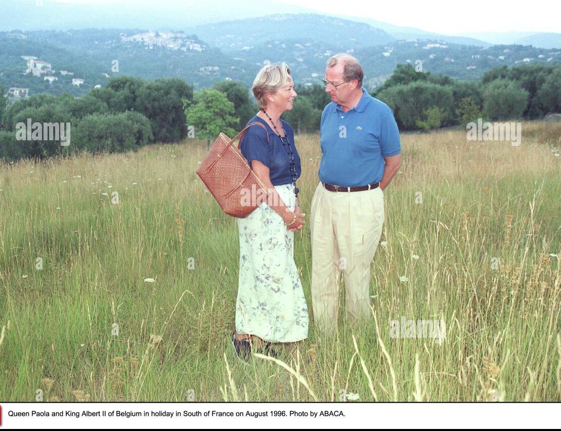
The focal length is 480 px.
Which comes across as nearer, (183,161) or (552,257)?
(552,257)

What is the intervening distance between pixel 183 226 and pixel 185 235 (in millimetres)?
113

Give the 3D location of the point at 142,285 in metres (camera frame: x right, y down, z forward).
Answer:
(-1.22, 0.62, 4.18)

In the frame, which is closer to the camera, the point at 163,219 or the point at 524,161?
the point at 163,219

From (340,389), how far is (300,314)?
0.95 metres

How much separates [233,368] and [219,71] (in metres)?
54.9

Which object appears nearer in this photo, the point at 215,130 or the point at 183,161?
the point at 183,161

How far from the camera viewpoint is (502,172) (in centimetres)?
780

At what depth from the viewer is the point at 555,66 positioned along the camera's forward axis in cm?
4287

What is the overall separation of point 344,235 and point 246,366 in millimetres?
1165

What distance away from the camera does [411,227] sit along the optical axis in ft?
17.4

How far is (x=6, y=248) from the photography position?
15.2 feet

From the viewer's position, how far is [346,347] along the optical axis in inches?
124

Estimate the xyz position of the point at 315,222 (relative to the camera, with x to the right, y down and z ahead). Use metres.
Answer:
(0.27, 0.05, 3.64)

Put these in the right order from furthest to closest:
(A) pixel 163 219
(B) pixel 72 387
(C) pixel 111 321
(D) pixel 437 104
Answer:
(D) pixel 437 104 → (A) pixel 163 219 → (C) pixel 111 321 → (B) pixel 72 387

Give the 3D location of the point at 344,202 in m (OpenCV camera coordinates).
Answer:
(0.46, -0.09, 3.46)

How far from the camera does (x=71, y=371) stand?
2.96 meters

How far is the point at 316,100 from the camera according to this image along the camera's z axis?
125 ft

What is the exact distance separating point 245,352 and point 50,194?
4.52 m

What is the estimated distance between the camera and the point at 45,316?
3.48 m

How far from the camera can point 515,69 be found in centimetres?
4621

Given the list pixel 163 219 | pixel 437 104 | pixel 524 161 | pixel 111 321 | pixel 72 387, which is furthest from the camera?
pixel 437 104

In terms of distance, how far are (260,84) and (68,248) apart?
312 cm
